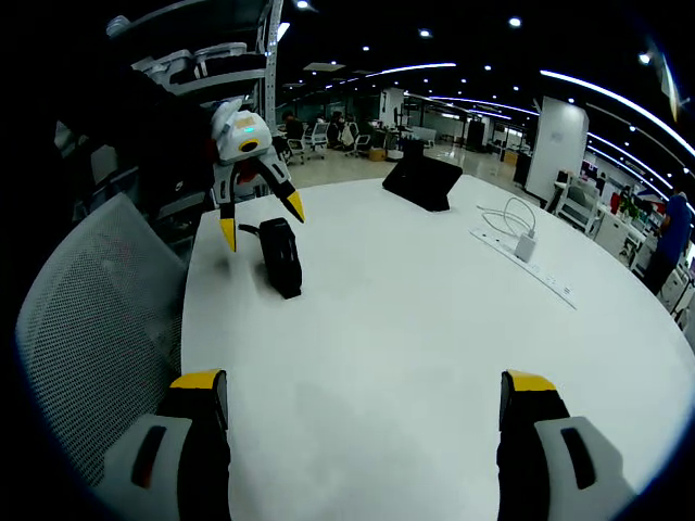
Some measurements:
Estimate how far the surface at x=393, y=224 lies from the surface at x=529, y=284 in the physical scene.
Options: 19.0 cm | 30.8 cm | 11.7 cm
30.8 cm
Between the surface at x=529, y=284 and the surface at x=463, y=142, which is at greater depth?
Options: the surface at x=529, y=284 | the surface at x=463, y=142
the surface at x=463, y=142
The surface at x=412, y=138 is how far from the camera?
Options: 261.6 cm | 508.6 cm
508.6 cm
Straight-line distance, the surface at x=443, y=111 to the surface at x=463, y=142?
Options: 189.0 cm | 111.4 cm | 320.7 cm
111.4 cm
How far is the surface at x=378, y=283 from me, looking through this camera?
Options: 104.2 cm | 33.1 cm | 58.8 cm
33.1 cm
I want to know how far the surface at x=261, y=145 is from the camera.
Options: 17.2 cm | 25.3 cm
25.3 cm
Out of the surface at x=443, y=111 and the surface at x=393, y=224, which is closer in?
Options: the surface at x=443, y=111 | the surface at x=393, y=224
the surface at x=393, y=224
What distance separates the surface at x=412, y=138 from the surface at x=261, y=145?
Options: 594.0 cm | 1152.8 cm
594.0 cm
